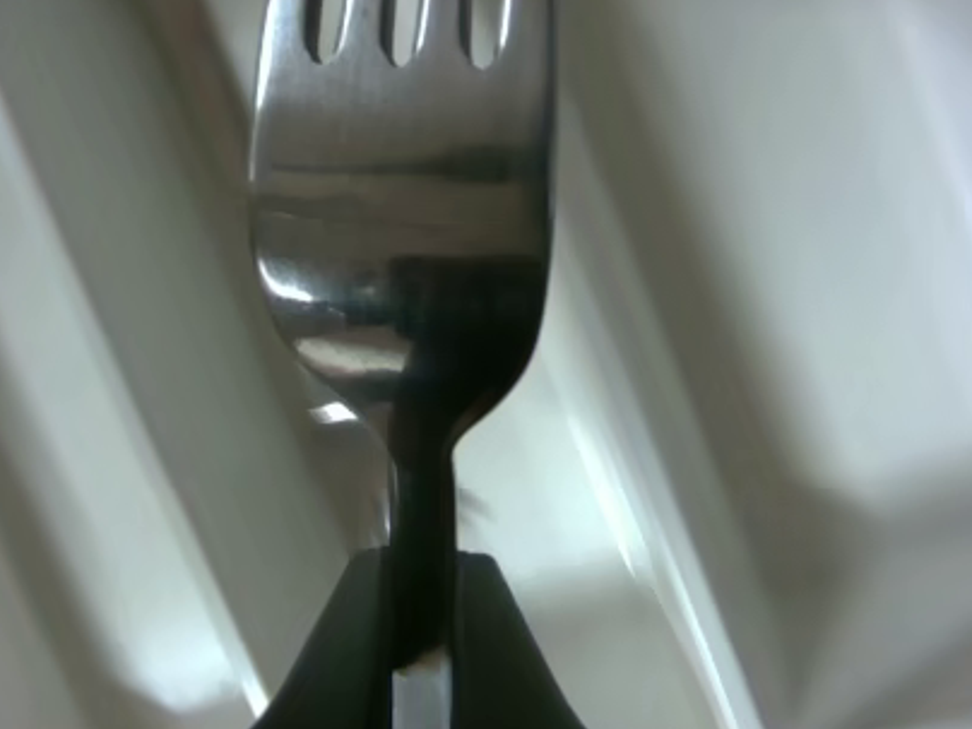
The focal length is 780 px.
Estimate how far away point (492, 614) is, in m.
0.07
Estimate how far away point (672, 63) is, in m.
0.19
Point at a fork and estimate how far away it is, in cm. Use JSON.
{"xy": [402, 217], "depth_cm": 7.1}
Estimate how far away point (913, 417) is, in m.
0.19
